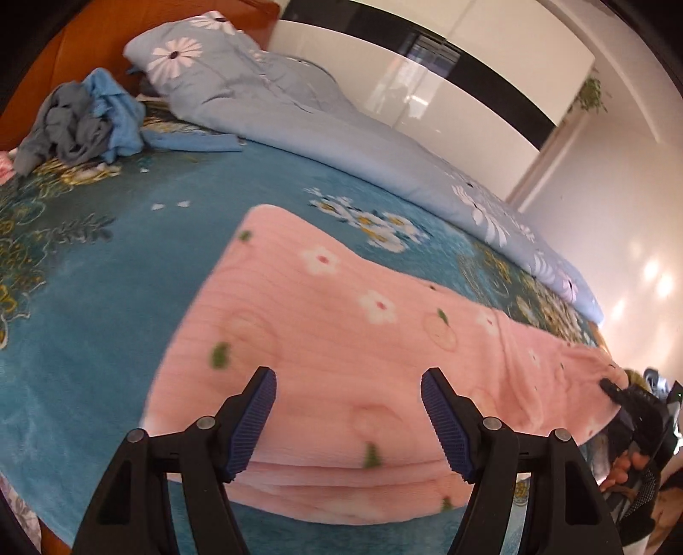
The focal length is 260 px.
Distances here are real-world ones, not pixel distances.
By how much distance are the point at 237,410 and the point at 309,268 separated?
0.447 feet

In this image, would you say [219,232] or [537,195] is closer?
[219,232]

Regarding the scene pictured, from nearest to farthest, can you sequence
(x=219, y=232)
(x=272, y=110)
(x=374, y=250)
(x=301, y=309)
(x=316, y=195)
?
(x=301, y=309) → (x=219, y=232) → (x=374, y=250) → (x=316, y=195) → (x=272, y=110)

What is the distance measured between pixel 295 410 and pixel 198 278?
15.4 cm

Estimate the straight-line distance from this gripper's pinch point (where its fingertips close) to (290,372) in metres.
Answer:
0.035

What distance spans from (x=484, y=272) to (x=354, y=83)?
5.267ft

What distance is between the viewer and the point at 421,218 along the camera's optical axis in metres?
0.526

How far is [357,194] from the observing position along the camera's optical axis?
481mm

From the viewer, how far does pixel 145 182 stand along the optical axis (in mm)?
262

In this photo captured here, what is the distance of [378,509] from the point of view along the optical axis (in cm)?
12.1

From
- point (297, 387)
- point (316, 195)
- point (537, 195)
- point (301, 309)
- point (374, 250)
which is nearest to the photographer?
point (297, 387)

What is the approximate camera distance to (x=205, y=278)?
8.37 inches

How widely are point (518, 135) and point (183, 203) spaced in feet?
6.994

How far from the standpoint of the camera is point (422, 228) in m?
0.494

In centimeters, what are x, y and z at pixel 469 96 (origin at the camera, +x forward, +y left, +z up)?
(123.7, -84.7, 139.5)

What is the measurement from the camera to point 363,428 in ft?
0.438

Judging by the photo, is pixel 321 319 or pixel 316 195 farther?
pixel 316 195

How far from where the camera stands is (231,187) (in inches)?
12.97

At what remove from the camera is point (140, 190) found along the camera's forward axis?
0.814 ft

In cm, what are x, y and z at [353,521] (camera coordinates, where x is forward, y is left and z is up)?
(11.5, -0.4, -13.1)

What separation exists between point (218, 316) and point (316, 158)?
48.6 cm

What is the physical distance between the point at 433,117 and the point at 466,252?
1.494 meters

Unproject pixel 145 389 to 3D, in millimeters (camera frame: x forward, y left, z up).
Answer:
(130, 134, -59)

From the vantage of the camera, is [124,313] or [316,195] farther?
[316,195]

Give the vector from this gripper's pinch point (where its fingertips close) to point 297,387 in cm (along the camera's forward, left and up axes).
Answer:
(0.8, 2.7, -1.4)

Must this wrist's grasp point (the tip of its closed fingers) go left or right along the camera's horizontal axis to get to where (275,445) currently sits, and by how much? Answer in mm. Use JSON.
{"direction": "left", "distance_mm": 34}

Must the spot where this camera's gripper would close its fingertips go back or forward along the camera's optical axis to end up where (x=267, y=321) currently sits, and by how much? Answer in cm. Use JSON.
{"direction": "forward", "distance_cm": 2.8}
